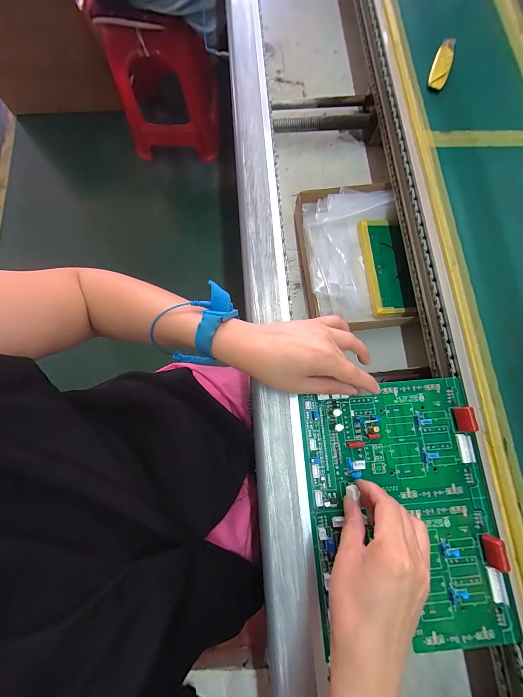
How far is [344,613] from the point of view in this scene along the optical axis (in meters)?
0.199

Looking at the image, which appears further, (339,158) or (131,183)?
(131,183)

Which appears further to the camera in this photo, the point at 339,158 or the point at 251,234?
the point at 339,158

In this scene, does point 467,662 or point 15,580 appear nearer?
point 15,580

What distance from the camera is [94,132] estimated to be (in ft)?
4.470

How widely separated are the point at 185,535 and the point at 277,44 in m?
0.819

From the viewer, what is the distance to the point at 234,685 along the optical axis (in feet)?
1.421

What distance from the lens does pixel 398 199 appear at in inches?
15.78

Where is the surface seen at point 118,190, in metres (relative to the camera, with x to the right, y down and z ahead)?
(-0.748, -0.824, 1.506)

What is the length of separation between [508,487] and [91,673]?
364mm

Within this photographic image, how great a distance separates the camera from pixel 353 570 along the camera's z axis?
212 millimetres

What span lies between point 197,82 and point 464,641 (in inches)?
60.77

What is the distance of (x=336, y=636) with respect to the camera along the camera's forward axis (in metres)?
0.196

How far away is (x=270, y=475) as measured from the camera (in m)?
0.281

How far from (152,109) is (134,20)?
1.371ft

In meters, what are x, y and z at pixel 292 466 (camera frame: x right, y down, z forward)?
(0.030, 0.116, 0.283)

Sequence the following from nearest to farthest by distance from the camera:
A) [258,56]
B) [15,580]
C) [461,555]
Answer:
[15,580]
[461,555]
[258,56]

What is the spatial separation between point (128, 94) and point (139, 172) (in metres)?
0.326

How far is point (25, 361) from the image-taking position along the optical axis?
0.726 ft

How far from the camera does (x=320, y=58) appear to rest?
1.756 ft

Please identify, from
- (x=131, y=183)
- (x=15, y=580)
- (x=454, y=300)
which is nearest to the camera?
(x=15, y=580)

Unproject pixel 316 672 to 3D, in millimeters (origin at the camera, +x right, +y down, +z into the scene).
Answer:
(47, 276, 246)

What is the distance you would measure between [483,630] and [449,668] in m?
0.132
